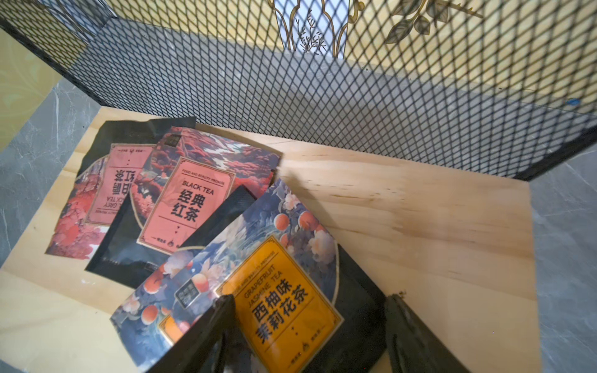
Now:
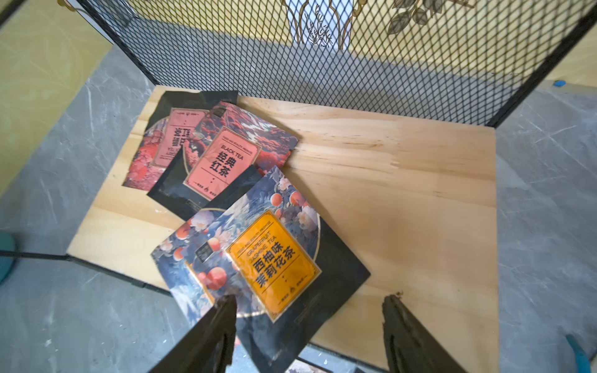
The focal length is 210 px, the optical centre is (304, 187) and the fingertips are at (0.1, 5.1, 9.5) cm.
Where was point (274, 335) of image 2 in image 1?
out of view
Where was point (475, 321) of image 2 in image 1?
out of view
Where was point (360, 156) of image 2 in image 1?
[353, 215]
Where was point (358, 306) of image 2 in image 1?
out of view
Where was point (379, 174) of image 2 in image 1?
[377, 242]
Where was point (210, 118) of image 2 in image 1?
[161, 150]
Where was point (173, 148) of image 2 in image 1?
[114, 197]
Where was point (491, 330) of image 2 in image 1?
out of view
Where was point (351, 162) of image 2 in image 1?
[342, 223]
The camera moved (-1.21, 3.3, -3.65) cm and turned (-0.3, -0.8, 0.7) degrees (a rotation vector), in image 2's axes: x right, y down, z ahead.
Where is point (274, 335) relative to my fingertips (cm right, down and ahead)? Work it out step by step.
Match in image 1: out of view, so can't triangulate
Depth ≈ 11.7 cm
Right of the camera ≈ -1.7 cm
Down from the camera ≈ 7.7 cm
From the fingertips = (right, down, depth) − fingertips = (-1.7, 7.7, 11.7) − (0.1, 5.1, 9.5) = (-1.8, 2.6, 2.2) cm
Between the fingers? no
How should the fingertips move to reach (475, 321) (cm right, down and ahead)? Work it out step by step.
Match in image 1: out of view, so can't triangulate
Depth ≈ 11.0 cm
Right of the camera ≈ 9.0 cm
Down from the camera ≈ 6.6 cm
From the fingertips = (right, down, depth) − fingertips = (9.0, 6.6, 11.0) − (0.1, 5.1, 9.5) = (8.9, 1.5, 1.5) cm
Between the fingers? no
